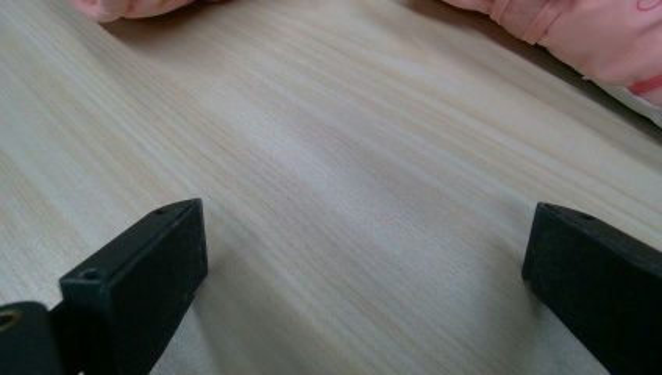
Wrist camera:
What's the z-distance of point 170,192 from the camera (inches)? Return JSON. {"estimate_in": 4.3}
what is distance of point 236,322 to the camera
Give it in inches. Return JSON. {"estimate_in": 3.6}
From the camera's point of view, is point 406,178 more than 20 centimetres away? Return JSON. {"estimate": false}
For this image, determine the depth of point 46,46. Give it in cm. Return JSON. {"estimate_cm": 14.2}
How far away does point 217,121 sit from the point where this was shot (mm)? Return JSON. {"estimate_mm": 124}
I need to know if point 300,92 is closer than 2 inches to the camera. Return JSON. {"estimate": false}
